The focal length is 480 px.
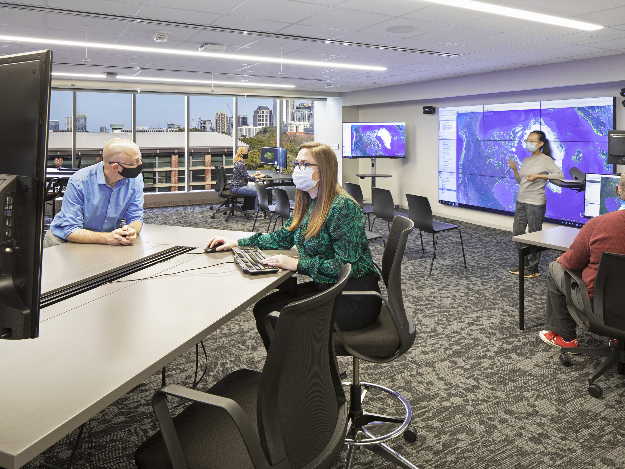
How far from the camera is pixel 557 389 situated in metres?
2.66

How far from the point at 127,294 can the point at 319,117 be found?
10566 millimetres

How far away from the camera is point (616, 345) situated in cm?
291

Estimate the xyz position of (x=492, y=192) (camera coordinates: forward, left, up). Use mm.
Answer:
(7908, -2967, 690)

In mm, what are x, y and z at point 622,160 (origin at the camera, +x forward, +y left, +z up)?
(3498, -2270, 544)

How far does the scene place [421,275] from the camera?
501cm

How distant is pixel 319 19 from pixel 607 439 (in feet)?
12.8

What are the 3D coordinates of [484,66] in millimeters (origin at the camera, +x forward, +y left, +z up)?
(6906, -2479, 2423)

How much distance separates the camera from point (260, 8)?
4.09 m

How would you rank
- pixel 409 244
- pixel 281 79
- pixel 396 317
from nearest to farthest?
pixel 396 317
pixel 409 244
pixel 281 79

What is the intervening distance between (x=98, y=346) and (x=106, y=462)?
3.43 feet

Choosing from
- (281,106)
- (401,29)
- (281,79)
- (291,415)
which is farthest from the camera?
(281,106)

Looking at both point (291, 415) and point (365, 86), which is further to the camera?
point (365, 86)

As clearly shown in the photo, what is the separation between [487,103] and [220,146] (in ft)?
21.5

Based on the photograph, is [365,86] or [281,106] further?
[281,106]

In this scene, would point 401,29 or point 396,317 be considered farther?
point 401,29

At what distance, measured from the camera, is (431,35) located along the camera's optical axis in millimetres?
4979

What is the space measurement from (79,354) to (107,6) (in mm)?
3681

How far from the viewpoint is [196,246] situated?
2.60m

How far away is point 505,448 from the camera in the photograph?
215cm

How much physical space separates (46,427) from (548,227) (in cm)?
721

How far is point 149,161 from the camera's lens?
950 cm

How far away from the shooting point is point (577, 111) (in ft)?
21.1
